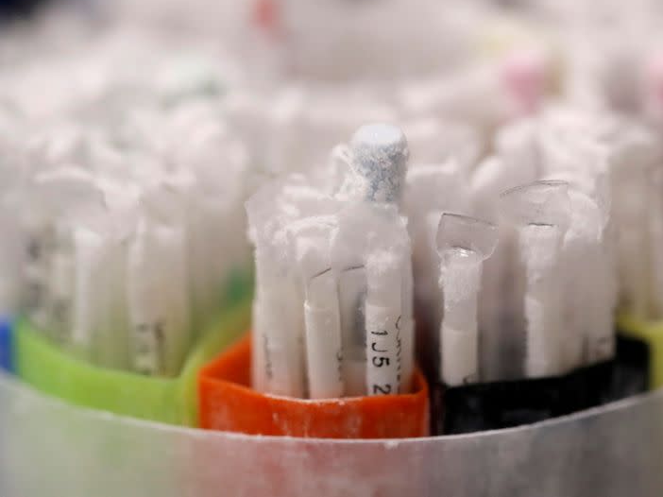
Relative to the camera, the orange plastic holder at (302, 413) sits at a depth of 8.0 cm.
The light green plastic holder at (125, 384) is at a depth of 8.5 cm.
